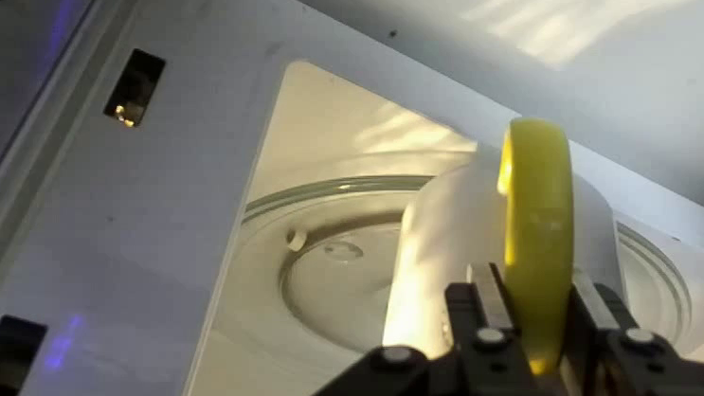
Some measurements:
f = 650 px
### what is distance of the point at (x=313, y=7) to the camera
26.9 cm

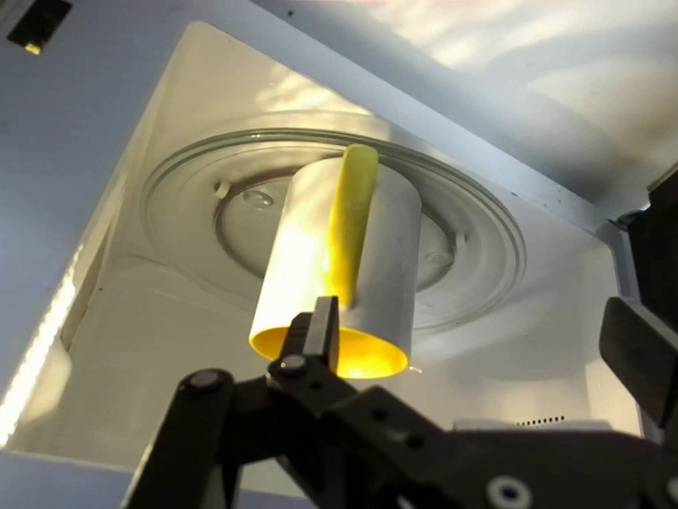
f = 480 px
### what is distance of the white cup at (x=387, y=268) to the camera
23.3 cm

